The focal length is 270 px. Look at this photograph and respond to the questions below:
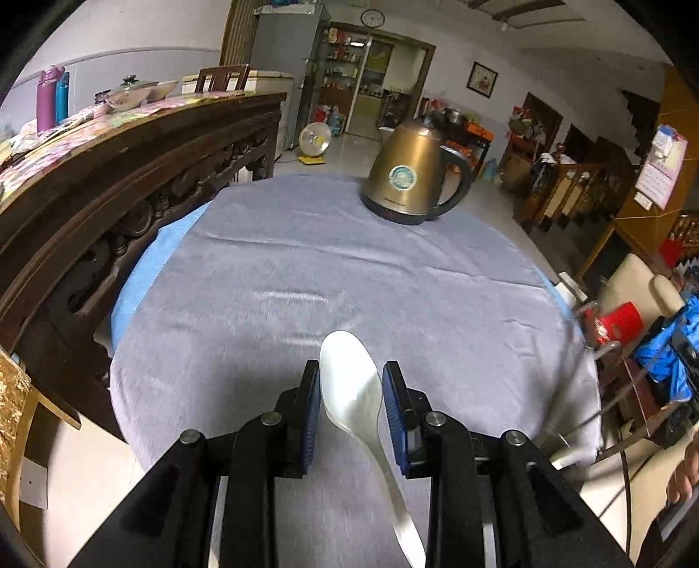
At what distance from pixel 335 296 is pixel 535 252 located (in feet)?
9.163

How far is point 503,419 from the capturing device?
0.891 ft

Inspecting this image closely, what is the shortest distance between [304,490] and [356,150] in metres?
3.604

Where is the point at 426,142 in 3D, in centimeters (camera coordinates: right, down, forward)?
(15.1, -30.9, 44.4)

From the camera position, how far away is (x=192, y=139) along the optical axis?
35.5 cm

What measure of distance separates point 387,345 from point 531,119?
552.1 centimetres

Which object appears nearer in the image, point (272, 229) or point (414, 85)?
point (272, 229)

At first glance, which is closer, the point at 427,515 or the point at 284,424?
the point at 284,424

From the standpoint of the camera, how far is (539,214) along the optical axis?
252.7 cm

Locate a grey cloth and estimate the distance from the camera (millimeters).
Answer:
[305, 271], 378 millimeters

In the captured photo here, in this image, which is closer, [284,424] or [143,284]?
[284,424]

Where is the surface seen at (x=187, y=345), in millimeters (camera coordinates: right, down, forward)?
(-178, 50, 253)

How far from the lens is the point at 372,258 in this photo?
0.433 metres

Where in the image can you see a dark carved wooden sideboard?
(109, 174)

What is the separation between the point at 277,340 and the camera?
0.290m

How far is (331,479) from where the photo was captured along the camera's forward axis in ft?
0.654

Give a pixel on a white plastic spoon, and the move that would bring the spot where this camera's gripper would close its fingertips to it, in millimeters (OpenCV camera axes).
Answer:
[356,393], offset (4, 10, -7)

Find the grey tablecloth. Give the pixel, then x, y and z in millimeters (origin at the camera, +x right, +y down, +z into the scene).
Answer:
(349, 271), at (1, -43, 399)

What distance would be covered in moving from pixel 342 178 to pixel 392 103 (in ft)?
14.935

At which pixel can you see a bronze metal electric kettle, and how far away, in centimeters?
(410, 179), 48.2 centimeters

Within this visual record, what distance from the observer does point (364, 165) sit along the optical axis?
270.7 centimetres

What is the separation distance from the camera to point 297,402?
0.089 meters
